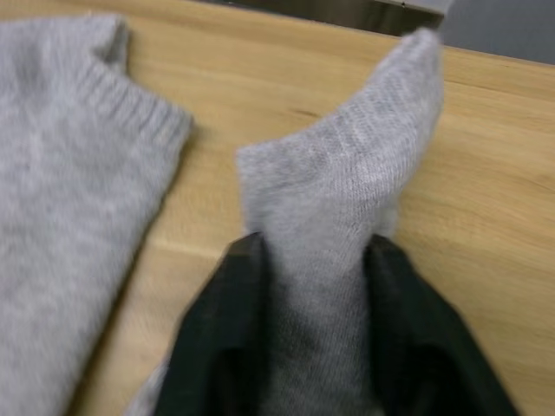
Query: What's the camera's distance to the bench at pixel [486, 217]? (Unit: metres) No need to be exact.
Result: About 0.11 metres.
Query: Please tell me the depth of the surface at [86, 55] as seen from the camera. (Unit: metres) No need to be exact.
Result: The surface at [86, 55] sits about 0.11 metres away.
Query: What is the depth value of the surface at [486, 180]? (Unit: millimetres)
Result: I'd estimate 109 millimetres.
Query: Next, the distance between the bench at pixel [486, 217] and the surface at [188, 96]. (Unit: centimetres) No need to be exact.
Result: Around 11 centimetres, point to point.
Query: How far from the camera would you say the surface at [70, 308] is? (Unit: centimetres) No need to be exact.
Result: Looks like 9 centimetres.
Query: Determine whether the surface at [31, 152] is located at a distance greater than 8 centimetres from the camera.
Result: yes
